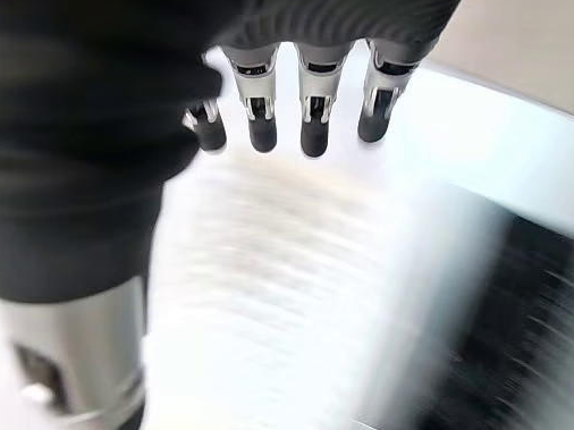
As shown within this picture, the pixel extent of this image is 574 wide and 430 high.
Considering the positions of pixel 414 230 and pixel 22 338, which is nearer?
pixel 22 338

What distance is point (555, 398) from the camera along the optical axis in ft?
0.774

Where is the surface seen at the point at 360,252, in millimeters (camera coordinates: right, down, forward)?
(51, 26, 247)

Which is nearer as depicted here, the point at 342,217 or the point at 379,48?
the point at 379,48

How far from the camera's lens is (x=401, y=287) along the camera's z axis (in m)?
0.240

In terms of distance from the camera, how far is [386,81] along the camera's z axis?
0.130 meters

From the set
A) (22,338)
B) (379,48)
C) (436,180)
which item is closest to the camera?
(22,338)

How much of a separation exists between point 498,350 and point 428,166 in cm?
13.1

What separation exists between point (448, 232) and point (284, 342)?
0.474 ft

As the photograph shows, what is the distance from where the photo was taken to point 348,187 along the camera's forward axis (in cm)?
23.6

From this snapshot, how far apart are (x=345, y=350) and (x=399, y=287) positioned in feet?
0.231

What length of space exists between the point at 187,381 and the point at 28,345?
257 millimetres

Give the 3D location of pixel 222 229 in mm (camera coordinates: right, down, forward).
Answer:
(-46, 11, 255)

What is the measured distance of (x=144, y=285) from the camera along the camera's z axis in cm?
7.3

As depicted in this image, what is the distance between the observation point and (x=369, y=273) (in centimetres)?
24.9

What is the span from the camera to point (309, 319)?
0.877 ft

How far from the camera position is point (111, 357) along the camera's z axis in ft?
0.222
